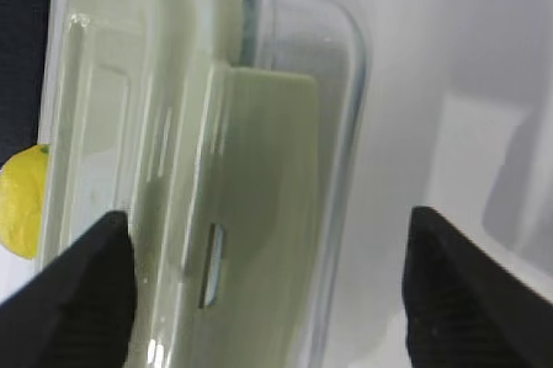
[request] How much does the wrist need to advance for the fingertips to be even with the yellow lemon?
[reply] approximately 7.3 inches
[request] Quick one: is the yellow lemon leftward of the tool tip?
[reply] yes
